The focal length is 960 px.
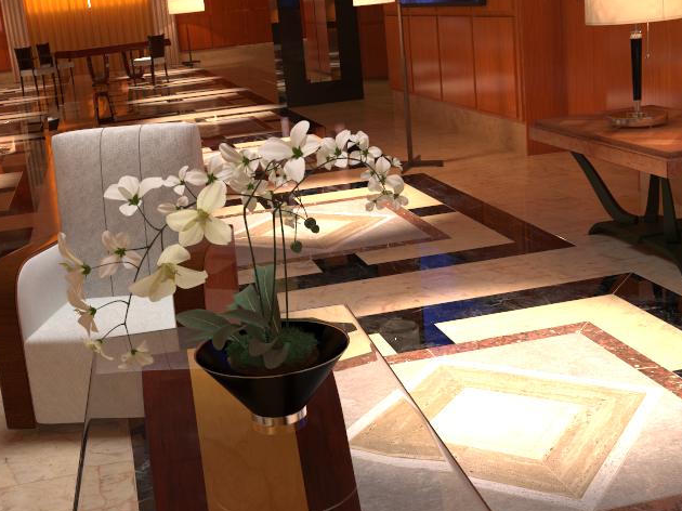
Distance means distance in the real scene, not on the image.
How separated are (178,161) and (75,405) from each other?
2.99ft

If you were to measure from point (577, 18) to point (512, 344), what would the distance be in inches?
156

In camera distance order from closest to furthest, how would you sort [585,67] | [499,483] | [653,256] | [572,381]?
[499,483]
[572,381]
[653,256]
[585,67]

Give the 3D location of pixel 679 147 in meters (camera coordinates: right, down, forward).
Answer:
(1.39, -0.45, 4.01)

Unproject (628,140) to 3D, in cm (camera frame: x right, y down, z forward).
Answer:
(126, -51, 428)

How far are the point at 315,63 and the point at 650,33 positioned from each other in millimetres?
11305

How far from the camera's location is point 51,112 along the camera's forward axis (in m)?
14.0

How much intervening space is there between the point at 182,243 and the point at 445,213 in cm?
401

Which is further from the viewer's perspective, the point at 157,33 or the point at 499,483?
the point at 157,33

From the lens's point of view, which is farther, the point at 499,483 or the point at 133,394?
the point at 499,483

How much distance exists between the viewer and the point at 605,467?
2.78 meters

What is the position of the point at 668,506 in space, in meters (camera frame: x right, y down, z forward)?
(0.84, 0.64, 2.57)

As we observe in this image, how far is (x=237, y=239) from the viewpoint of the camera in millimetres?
5611

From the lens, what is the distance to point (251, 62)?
803 inches

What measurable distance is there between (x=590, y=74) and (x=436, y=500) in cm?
568

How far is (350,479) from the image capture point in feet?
5.96

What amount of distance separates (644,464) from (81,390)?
1743 mm

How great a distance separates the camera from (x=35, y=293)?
319 cm

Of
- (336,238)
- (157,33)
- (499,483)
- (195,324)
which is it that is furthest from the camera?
(157,33)

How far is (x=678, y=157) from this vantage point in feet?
13.0

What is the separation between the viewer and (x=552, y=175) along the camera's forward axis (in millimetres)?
6567

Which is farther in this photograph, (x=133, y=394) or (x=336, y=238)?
(x=336, y=238)

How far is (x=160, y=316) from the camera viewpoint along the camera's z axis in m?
3.19
